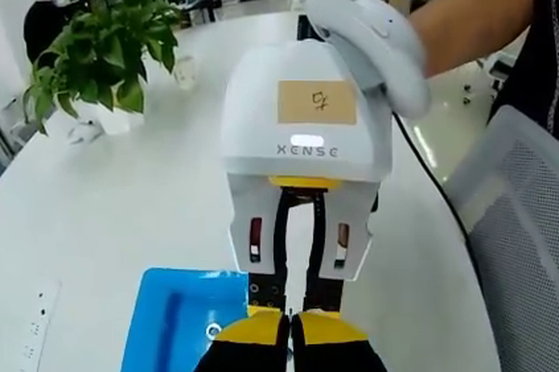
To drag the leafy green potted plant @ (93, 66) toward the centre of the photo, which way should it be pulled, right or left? right
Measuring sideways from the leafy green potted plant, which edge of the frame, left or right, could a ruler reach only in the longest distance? right
